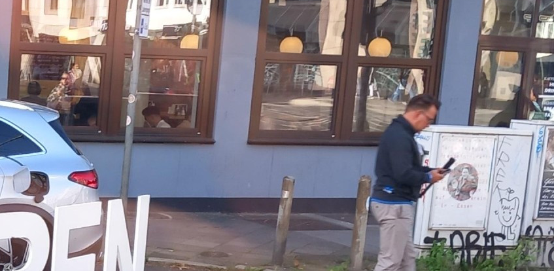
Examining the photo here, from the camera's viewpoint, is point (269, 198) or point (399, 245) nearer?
point (399, 245)

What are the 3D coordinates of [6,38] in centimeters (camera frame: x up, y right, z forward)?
(114, -316, 1194)

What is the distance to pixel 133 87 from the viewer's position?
33.7ft

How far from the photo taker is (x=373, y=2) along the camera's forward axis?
45.6ft

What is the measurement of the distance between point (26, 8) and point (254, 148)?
3.38 m

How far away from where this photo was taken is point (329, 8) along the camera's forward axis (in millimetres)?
13711

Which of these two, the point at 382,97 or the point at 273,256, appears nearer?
the point at 273,256

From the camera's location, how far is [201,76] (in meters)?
13.1

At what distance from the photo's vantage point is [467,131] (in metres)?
10.1

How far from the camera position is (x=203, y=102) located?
13.1m

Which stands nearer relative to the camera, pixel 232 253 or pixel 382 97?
pixel 232 253

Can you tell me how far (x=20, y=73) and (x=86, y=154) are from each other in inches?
48.7

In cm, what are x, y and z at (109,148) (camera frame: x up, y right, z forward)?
(-16, -204, 1254)

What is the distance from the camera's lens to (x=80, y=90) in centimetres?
1254

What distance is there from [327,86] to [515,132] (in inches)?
154

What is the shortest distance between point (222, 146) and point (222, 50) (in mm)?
1220

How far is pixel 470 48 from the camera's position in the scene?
1436 centimetres

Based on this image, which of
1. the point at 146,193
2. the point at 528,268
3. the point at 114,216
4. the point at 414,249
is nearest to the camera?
the point at 114,216

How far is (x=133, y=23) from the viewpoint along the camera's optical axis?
41.3 ft

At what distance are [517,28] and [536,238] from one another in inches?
185

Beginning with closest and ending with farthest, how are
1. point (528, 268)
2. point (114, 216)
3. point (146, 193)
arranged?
point (114, 216) < point (528, 268) < point (146, 193)

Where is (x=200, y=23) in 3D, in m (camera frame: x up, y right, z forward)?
(1.40, -0.97, 13.06)

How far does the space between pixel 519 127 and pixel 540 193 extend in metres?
0.70
